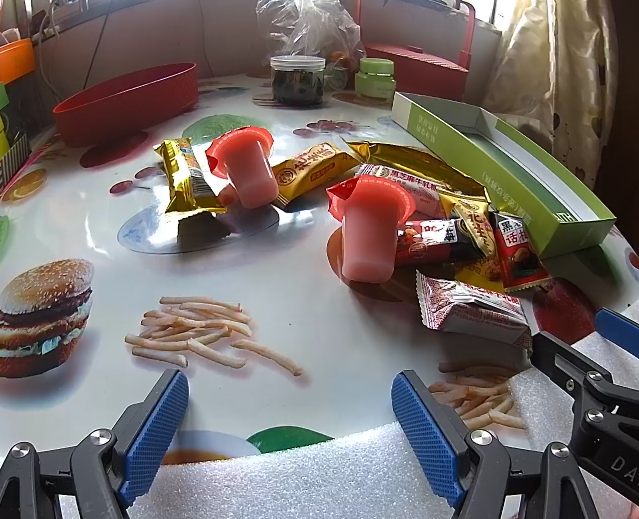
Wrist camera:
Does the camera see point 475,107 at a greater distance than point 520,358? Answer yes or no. yes
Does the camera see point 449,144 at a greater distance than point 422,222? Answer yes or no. yes
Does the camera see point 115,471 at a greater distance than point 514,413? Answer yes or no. no
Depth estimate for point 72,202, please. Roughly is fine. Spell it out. nineteen centimetres
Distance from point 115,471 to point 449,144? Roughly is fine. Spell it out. thirty-two centimetres
